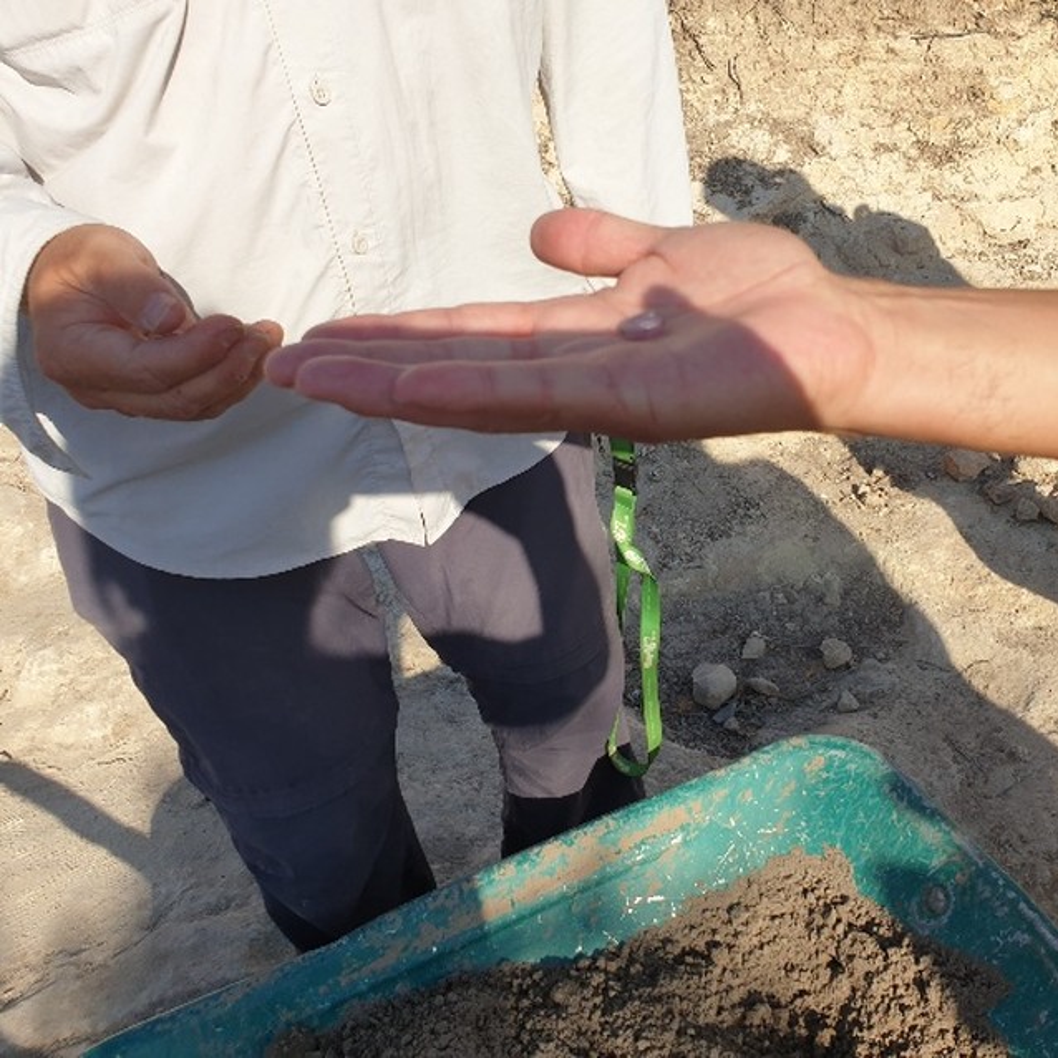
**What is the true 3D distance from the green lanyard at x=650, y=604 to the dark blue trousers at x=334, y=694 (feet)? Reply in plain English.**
Straight line: 1.0 feet.

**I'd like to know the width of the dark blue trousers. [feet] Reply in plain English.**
That'd be about 1.4 feet.

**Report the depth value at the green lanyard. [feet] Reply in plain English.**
It's roughly 5.0 feet from the lens.

